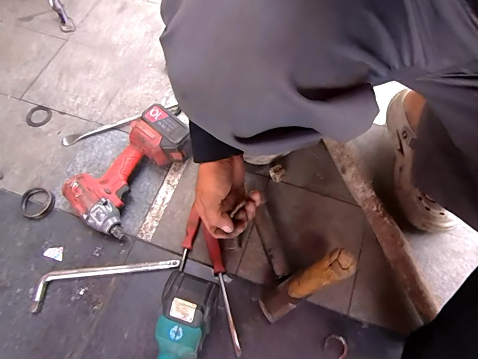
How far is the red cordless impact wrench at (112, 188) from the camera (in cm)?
61.3
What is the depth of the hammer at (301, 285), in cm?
43.1
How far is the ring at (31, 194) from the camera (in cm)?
61.8
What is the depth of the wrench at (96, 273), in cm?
56.3
